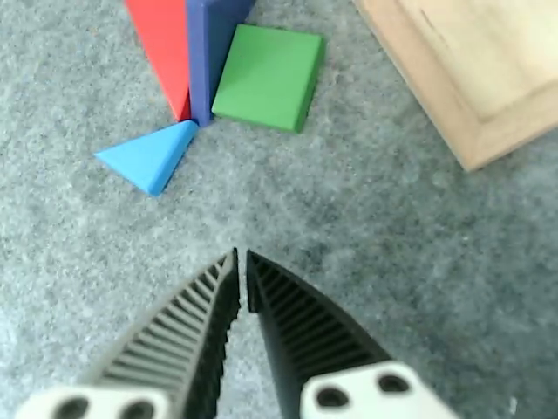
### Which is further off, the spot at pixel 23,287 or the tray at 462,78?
the spot at pixel 23,287

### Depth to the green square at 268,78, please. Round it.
0.15 m

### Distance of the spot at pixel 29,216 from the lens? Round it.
0.19 m

